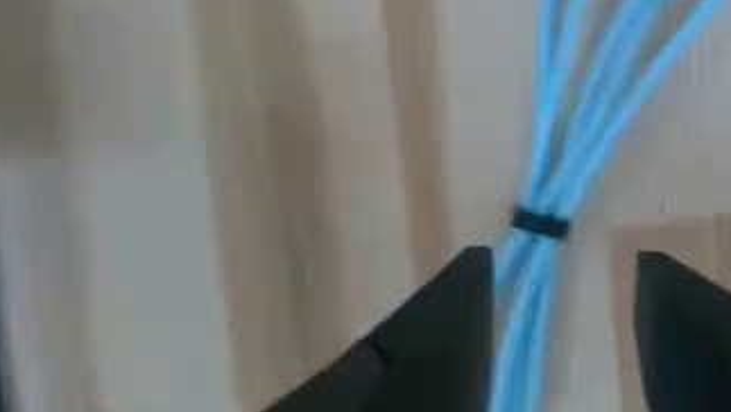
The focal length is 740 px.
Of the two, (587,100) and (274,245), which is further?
(274,245)

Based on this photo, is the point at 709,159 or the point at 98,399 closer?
the point at 709,159

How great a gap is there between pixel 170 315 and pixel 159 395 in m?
0.022

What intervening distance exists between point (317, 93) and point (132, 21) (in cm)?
5.0

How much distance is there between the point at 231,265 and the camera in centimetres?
19.4

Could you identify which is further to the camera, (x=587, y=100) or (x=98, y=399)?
(x=98, y=399)

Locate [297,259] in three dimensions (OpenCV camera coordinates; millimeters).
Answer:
(-16, 13, 188)

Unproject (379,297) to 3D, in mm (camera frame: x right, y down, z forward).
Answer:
(4, 22, 183)

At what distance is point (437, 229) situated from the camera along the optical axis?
17.6cm

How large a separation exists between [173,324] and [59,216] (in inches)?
1.59

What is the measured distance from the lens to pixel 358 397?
2.56 inches

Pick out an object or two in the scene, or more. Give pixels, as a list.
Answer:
- light blue USB cable (607, 12)

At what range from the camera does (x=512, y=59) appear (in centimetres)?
16.4

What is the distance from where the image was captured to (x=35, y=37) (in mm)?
200

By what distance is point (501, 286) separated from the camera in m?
0.171

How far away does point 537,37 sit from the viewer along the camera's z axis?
0.527ft

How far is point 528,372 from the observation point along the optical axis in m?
0.172

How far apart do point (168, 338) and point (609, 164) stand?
120 millimetres
